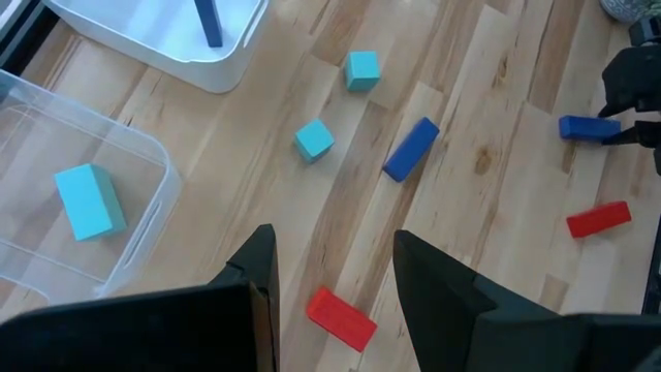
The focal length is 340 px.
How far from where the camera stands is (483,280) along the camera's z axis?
0.231ft

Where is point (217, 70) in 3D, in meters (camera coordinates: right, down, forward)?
(-0.102, -0.105, 0.296)

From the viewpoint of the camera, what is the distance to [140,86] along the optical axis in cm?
33.7

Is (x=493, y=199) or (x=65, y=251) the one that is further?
(x=493, y=199)

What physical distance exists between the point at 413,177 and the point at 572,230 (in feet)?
0.686

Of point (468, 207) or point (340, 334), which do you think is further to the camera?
point (468, 207)

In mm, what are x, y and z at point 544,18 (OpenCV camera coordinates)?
(284, -229, 443)

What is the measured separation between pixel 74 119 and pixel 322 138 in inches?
9.50

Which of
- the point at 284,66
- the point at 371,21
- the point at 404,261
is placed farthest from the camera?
the point at 371,21

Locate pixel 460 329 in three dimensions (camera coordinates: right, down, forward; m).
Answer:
(0.024, 0.027, 0.063)

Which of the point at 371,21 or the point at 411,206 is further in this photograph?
the point at 371,21

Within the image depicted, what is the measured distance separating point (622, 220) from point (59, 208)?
0.610m

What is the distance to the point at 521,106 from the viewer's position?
416 mm

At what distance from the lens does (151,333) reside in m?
0.038

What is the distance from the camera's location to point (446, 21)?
1.364 ft

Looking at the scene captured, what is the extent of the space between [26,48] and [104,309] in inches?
16.44

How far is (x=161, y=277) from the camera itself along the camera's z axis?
0.314 meters

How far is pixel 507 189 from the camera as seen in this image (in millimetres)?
395

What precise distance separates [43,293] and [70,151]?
0.431ft

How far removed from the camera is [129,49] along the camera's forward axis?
316 millimetres

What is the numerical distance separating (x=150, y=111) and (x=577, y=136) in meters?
0.495

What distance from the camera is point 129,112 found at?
332 millimetres

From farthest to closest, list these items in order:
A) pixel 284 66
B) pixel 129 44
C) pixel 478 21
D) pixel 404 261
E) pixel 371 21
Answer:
pixel 478 21, pixel 371 21, pixel 284 66, pixel 129 44, pixel 404 261
